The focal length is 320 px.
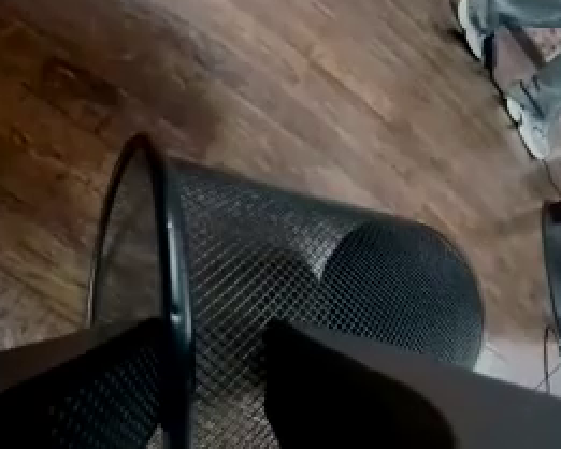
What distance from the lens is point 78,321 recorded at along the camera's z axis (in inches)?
9.76

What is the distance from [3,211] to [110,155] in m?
0.12

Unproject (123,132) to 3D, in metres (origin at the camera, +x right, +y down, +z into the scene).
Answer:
(-0.165, -0.096, 0.306)

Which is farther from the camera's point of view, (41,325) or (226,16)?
(226,16)

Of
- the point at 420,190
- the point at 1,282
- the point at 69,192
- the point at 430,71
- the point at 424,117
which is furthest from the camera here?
the point at 430,71

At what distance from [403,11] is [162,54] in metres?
0.77

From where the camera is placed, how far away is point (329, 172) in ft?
1.48

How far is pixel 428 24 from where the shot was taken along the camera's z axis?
2.840 ft

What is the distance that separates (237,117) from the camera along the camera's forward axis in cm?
39.0

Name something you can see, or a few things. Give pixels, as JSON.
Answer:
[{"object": "wastebasket", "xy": [364, 288]}]

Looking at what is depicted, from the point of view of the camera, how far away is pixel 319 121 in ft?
1.53

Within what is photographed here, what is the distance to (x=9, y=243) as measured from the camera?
227mm

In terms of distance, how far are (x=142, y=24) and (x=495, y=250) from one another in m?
0.80

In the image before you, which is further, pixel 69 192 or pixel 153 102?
pixel 153 102

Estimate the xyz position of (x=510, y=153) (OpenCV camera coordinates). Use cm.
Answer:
(71.1, -19.3, 90.5)

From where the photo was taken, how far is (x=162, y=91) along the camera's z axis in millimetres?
341

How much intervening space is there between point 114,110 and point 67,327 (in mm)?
226

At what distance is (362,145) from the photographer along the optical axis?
0.51 meters
